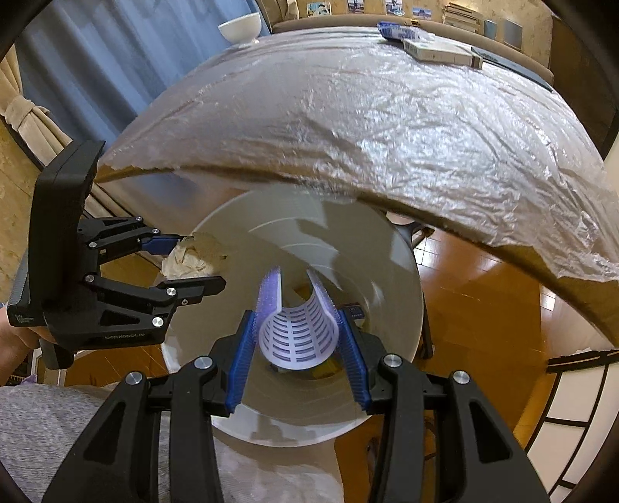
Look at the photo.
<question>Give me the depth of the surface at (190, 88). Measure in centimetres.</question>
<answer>28.1 centimetres.</answer>
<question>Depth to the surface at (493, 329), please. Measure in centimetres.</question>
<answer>73.4 centimetres.</answer>
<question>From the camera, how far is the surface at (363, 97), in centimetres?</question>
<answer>15.9 centimetres.</answer>
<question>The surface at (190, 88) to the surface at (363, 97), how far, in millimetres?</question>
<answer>299 millimetres.</answer>
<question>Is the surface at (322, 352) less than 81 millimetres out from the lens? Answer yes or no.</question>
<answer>No.</answer>
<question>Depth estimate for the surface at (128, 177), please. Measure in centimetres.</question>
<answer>22.2 centimetres.</answer>
